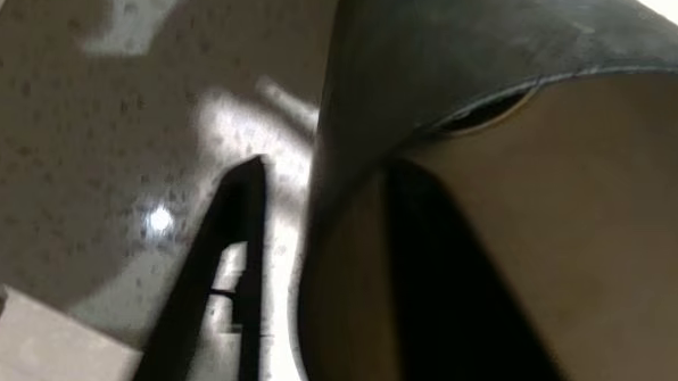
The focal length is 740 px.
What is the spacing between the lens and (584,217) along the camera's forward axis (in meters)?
0.174

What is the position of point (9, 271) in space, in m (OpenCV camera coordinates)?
(-0.111, 0.027, 0.236)

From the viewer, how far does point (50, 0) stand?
194 millimetres

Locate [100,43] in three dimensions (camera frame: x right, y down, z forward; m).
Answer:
(-0.067, -0.041, 0.201)

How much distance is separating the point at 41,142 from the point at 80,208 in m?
0.025

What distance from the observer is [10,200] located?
0.224 meters

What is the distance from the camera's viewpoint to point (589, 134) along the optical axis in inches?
6.92

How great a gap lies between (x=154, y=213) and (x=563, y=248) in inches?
4.94

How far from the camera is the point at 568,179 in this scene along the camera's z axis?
0.177 metres

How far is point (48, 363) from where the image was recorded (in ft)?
4.595

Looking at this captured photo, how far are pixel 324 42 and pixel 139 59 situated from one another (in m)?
0.053

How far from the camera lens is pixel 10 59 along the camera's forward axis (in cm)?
20.1

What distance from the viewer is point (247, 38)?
20.5 cm

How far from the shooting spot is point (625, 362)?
6.32 inches

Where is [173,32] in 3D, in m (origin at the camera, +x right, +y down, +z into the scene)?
(-0.046, -0.044, 0.202)
